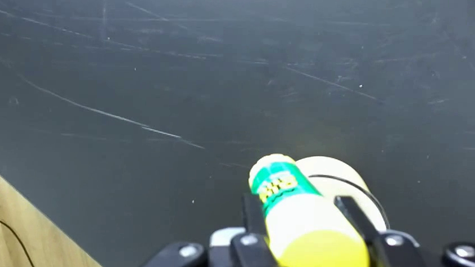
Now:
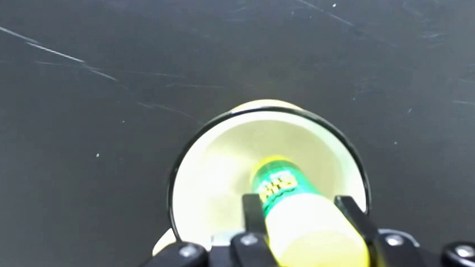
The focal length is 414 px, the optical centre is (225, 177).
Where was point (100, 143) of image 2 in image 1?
[194, 193]
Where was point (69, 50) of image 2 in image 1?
[170, 130]
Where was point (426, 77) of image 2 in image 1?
[438, 132]
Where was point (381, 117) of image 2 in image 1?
[405, 163]
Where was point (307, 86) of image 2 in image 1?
[345, 144]
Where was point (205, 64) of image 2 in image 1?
[267, 133]
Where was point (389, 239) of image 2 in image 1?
on the gripper
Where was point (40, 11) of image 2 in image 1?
[150, 105]
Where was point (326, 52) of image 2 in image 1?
[358, 119]
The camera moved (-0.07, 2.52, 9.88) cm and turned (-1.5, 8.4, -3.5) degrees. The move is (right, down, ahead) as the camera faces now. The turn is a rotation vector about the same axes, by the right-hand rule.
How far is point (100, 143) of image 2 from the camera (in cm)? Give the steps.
Match in image 1: (194, 193)
Lens distortion: small
Corrected for the turn = (194, 193) rotated by (1.5, -8.4, 3.5) degrees = (131, 179)
Parallax in y = 179 - 143 = 36 px
Pixels from centre = 179 - 177 = 2 px
Depth = (focal length * move down - pixels from centre * move ahead) / parallax = (414 * 2.52 - 2 * 9.88) / 36 = (1043.28 - 19.76) / 36 = 1023.52 / 36 = 28.4 cm
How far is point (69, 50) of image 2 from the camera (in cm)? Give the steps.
Match in image 1: (170, 130)
Lens distortion: small
Corrected for the turn = (170, 130) rotated by (1.5, -8.4, 3.5) degrees = (110, 112)
Parallax in y = 112 - 50 = 62 px
Pixels from centre = 112 - 177 = -65 px
Depth = (focal length * move down - pixels from centre * move ahead) / parallax = (414 * 2.52 - (-65) * 9.88) / 62 = (1043.28 - (-642.2)) / 62 = 1685.48 / 62 = 27.2 cm
